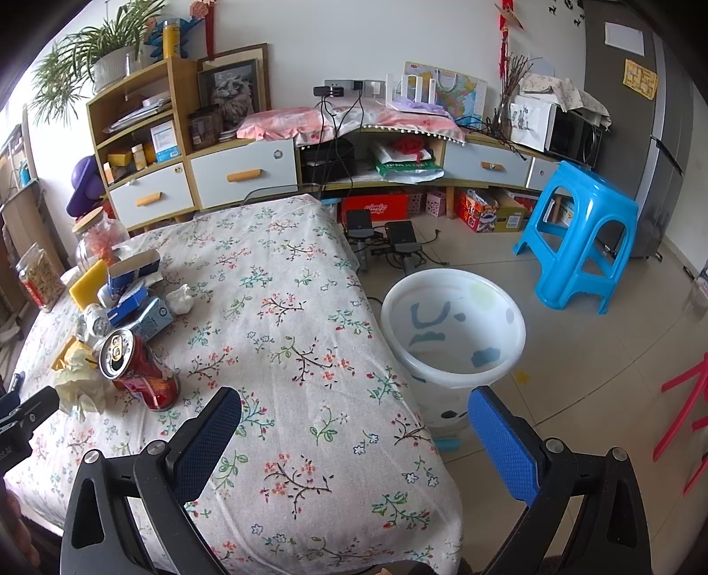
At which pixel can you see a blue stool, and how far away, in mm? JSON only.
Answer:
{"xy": [580, 235], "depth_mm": 600}

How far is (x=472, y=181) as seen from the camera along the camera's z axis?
971mm

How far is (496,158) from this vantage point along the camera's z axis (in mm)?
898

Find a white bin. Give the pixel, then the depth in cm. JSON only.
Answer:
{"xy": [454, 330], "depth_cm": 44.4}

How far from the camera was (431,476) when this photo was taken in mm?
180

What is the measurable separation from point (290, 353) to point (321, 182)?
0.790m

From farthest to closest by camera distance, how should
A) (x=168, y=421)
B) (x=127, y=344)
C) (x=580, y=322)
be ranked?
1. (x=580, y=322)
2. (x=168, y=421)
3. (x=127, y=344)

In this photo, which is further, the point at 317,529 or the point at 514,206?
the point at 514,206

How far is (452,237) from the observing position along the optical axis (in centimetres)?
103.1

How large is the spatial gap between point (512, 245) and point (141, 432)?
4.193ft

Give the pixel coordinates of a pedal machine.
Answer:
(385, 243)

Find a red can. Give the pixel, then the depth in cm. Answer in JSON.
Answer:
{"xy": [137, 369], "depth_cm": 17.1}

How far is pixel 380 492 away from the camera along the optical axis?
172mm

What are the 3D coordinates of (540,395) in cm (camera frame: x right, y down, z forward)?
(46.4, 21.0, 54.7)

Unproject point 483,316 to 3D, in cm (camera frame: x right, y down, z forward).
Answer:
(19.7, 0.8, 38.6)

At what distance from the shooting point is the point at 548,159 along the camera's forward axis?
2.932 ft

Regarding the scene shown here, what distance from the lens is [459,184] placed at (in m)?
0.977

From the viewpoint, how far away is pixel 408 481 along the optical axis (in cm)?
17.8

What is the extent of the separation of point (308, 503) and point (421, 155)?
1.094 m

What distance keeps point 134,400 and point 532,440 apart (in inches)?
13.42

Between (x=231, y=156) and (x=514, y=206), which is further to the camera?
(x=514, y=206)
